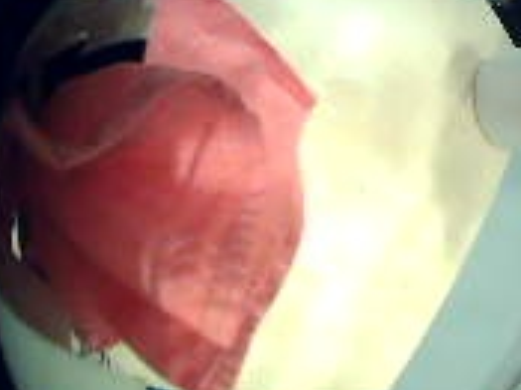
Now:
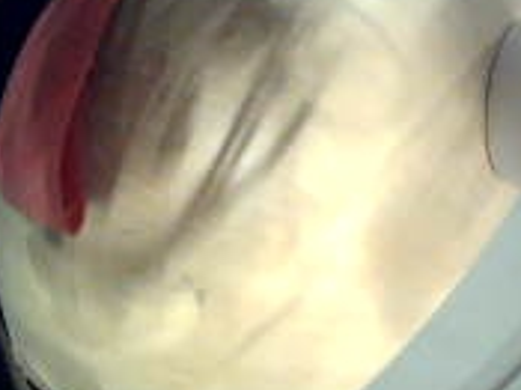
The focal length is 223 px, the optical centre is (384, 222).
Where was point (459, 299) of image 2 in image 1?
[490, 276]
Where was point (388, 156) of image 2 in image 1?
[439, 128]
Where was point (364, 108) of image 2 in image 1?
[429, 108]
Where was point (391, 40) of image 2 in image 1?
[435, 81]
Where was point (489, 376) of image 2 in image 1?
out of view
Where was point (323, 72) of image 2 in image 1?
[415, 94]
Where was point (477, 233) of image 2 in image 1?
[489, 180]
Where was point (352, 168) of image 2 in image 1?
[427, 132]
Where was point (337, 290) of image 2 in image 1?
[422, 199]
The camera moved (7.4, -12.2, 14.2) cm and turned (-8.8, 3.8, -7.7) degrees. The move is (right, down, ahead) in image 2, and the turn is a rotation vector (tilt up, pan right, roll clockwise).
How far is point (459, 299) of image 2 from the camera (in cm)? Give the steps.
In image 1: (490, 276)
Lens distortion: too large to triangulate
Depth by eye ~ 69.0 cm
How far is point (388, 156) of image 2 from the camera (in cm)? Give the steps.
In image 1: (439, 128)
Lens distortion: too large to triangulate
Depth by eye ~ 12.8 cm
